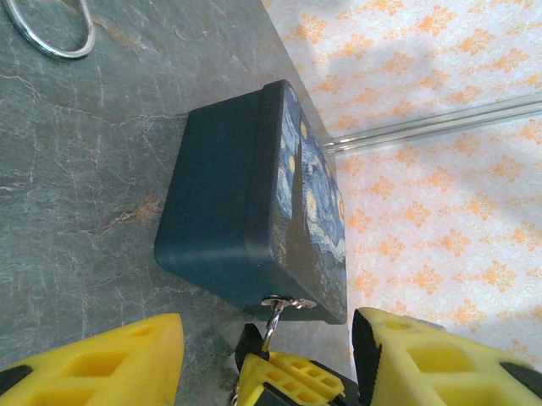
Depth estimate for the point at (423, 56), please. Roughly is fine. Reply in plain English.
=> From the viewpoint of this photo, the point at (423, 56) is 0.59 meters away.
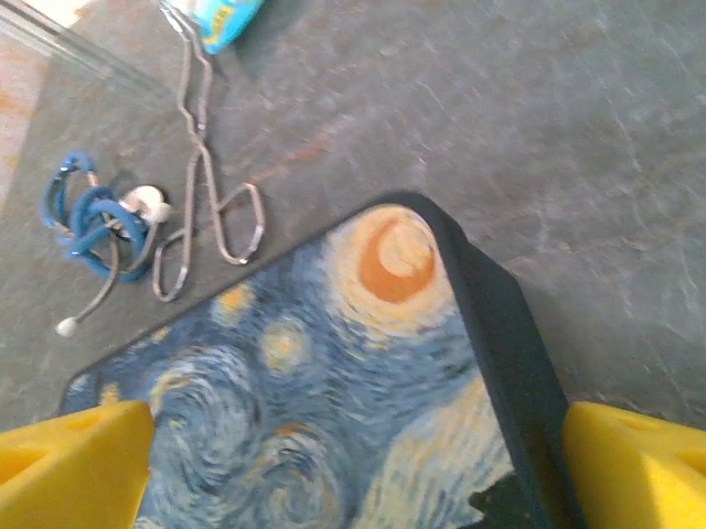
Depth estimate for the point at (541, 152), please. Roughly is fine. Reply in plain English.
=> From the viewpoint of this photo, the point at (541, 152) is 0.16 meters away.
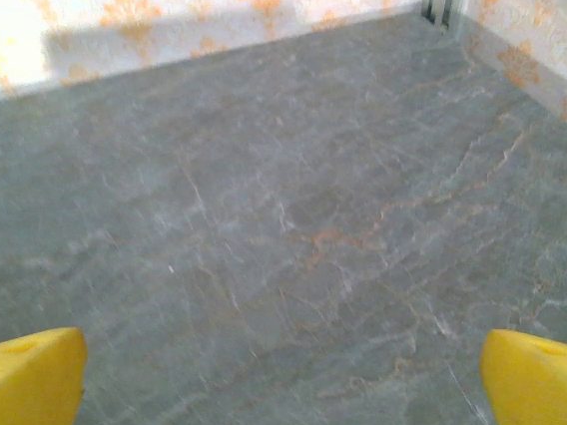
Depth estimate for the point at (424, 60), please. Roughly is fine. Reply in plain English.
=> From the viewpoint of this photo, the point at (424, 60) is 0.36 meters away.
